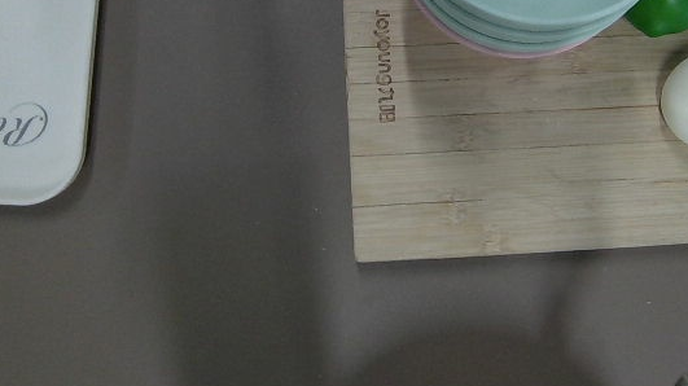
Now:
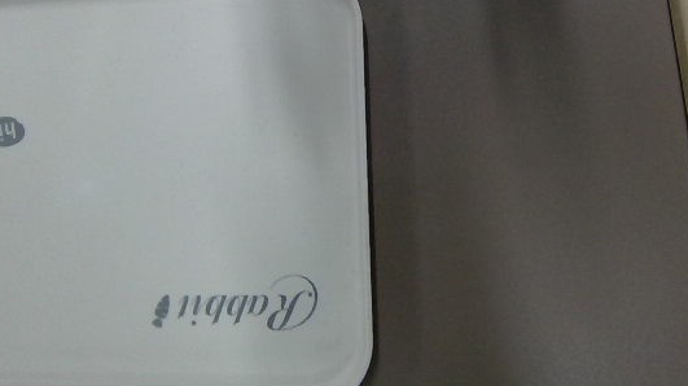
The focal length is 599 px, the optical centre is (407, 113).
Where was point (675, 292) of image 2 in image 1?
[319, 129]
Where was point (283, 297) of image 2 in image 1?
[19, 120]
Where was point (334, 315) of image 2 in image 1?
[58, 135]
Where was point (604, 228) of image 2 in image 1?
[274, 80]
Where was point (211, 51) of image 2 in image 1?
out of view
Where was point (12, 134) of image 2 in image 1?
out of view
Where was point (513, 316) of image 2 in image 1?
[199, 142]
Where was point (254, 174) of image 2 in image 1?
[7, 21]
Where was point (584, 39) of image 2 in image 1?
out of view
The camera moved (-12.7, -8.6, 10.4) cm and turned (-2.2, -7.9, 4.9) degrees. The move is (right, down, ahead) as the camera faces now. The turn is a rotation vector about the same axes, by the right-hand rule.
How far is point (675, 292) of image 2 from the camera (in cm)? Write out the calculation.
Same point in image 1: (319, 129)
Lens distortion: small
With the camera's turn undone = (319, 129) rotated by (2.2, 7.9, -4.9) degrees = (403, 110)
Parallax in x = 403 - 675 = -272 px
Pixels from centre = 403 - 407 = -4 px
Depth = (focal length × move right - pixels from centre × move ahead) / parallax = (599 × (-12.7) - (-4) × 10.4) / (-272) = (-7607.3 - (-41.6)) / (-272) = -7565.7 / (-272) = 27.8 cm
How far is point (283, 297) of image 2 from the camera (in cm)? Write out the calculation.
Same point in image 1: (19, 120)
Lens distortion: small
With the camera's turn undone = (19, 120) rotated by (2.2, 7.9, -4.9) degrees = (128, 125)
Parallax in y = 125 - 297 = -172 px
Pixels from centre = 125 - 113 = 12 px
Depth = (focal length × move down - pixels from centre × move ahead) / parallax = (599 × (-8.6) - 12 × 10.4) / (-172) = (-5151.4 - 124.8) / (-172) = -5276.2 / (-172) = 30.7 cm
